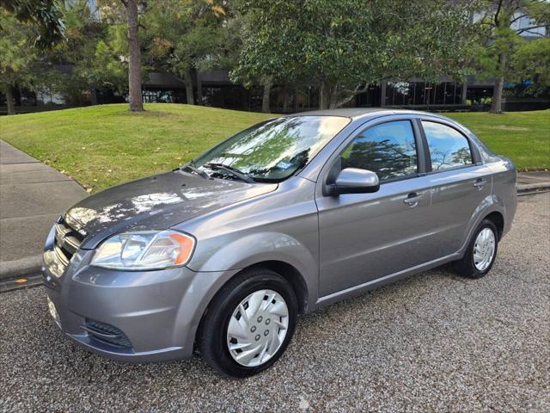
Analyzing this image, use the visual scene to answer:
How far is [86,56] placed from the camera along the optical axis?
3078 cm

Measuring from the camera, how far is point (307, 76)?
10750 mm

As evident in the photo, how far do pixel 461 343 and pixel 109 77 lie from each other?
3031 cm

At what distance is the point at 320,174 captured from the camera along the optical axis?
9.96 feet

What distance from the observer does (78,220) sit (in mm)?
2895

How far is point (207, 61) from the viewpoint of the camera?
28.0 m

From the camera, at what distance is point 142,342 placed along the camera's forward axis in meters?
2.41

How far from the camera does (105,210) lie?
9.51 feet

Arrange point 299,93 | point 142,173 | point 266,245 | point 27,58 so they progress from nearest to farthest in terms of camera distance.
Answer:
point 266,245 → point 142,173 → point 27,58 → point 299,93

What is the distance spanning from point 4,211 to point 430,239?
5.74 m

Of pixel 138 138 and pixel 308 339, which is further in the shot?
pixel 138 138

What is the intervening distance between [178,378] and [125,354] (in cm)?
46

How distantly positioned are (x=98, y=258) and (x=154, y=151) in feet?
28.1

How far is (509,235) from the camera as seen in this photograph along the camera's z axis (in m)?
5.89

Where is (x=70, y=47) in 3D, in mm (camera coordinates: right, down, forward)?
(-14323, -11080, 30984)

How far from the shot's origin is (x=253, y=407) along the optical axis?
249 cm

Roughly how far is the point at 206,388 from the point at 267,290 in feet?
2.23

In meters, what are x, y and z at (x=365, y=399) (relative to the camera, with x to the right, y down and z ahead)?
(0.52, 1.12, 2.57)

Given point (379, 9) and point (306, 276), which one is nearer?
point (306, 276)

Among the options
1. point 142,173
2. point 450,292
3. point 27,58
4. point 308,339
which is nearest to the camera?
point 308,339

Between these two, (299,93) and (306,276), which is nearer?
(306,276)

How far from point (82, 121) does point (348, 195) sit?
13.6 meters

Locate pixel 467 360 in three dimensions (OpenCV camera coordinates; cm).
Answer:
(129, 103, 297)
